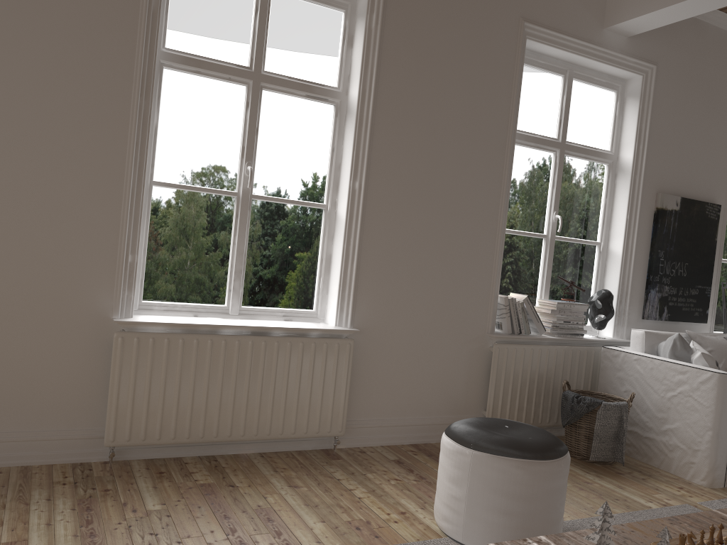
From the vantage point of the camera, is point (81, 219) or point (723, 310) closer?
point (81, 219)

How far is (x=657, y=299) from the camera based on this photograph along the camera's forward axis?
452 cm

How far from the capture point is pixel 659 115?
4.46 m

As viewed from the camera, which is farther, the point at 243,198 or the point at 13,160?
the point at 243,198

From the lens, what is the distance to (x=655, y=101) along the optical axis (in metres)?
4.43

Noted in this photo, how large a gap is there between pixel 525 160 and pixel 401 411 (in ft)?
6.11

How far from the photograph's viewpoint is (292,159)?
347 centimetres

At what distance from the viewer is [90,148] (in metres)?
2.82

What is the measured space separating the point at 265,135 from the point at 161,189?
24.5 inches

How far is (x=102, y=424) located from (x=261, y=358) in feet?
2.59

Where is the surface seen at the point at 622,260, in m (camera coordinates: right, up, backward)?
(1.83, 0.08, -4.44)

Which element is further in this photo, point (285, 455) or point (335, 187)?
point (335, 187)

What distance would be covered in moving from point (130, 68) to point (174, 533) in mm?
2002

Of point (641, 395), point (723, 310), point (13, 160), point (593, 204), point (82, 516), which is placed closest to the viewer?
point (82, 516)

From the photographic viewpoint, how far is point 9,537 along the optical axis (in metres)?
2.14

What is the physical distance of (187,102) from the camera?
3195 mm

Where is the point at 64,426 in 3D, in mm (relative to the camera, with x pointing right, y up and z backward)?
(-1354, -701, -2856)

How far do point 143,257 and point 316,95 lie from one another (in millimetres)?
1276

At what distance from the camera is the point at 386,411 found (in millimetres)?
3619

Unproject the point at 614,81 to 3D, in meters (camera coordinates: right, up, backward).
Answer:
(1.78, 1.35, -4.47)

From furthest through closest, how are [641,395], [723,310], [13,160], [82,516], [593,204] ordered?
1. [723,310]
2. [593,204]
3. [641,395]
4. [13,160]
5. [82,516]

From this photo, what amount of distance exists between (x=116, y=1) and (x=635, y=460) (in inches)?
148

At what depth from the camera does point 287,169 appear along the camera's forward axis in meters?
3.46
